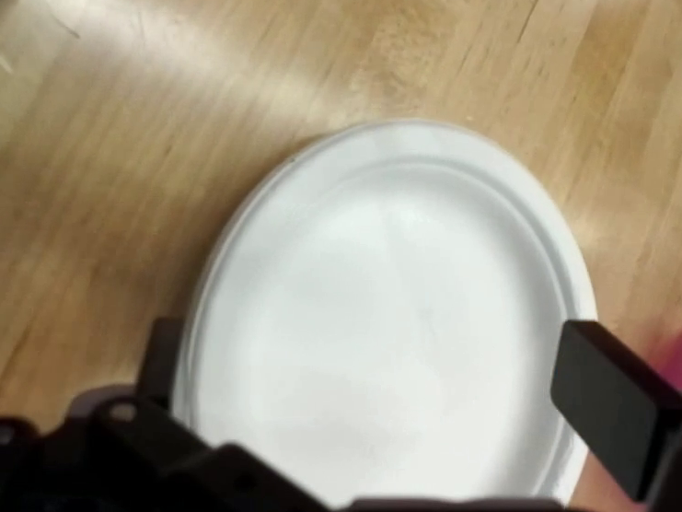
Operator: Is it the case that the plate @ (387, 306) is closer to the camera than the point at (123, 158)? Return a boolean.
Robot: false
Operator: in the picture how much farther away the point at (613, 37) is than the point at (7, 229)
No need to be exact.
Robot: about 12 cm
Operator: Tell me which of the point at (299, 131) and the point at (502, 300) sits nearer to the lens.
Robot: the point at (299, 131)
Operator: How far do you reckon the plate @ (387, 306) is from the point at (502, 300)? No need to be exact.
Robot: about 5 cm
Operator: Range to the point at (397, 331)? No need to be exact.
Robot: about 22 cm
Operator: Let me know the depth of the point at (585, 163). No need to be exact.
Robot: about 27 cm
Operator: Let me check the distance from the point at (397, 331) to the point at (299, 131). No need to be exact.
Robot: about 7 cm
